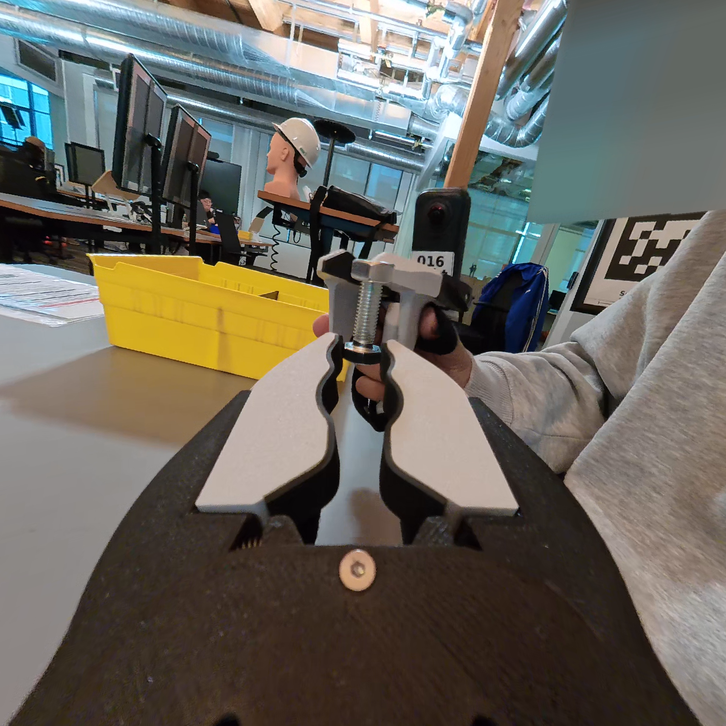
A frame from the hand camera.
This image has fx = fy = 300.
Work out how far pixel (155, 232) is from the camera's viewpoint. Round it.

1.02 meters

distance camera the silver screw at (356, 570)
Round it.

0.05 meters

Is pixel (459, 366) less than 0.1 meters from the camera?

No

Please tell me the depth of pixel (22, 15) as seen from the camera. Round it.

4.12 meters

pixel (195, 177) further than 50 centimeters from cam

Yes

